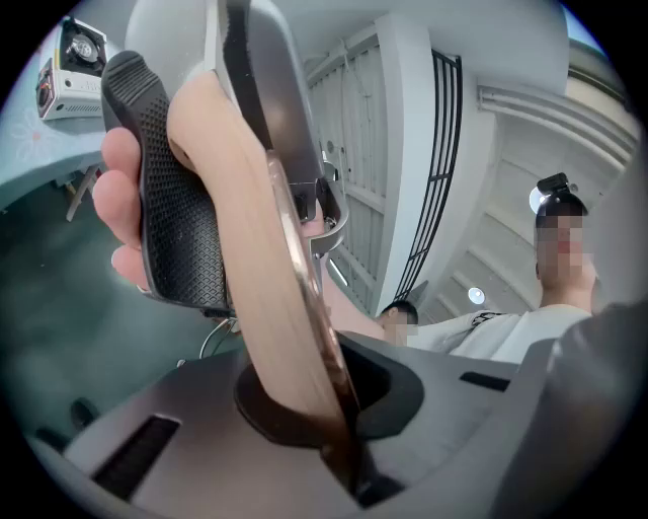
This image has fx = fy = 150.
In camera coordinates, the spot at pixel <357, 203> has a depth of 99.1in.
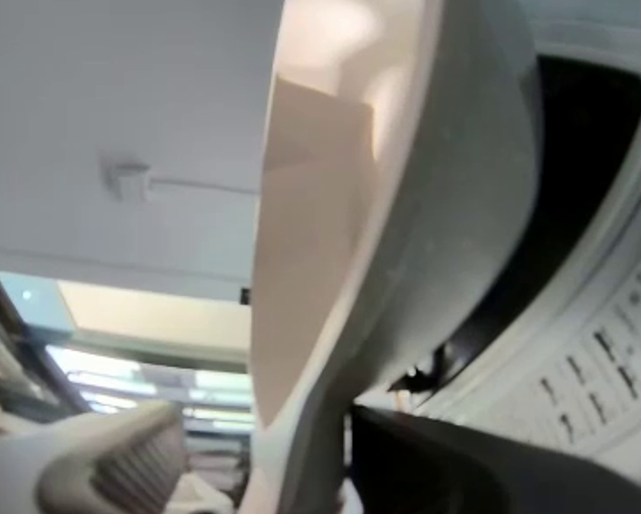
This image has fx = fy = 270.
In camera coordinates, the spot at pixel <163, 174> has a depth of 22.2in.
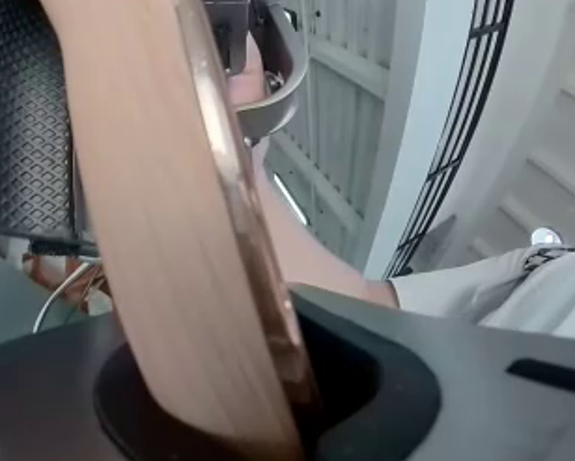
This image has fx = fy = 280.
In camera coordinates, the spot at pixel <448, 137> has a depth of 91.2in.
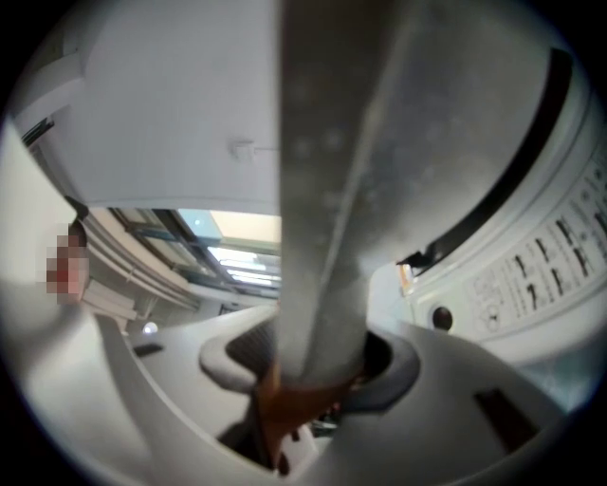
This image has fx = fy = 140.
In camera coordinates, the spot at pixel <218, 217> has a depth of 57.4in.
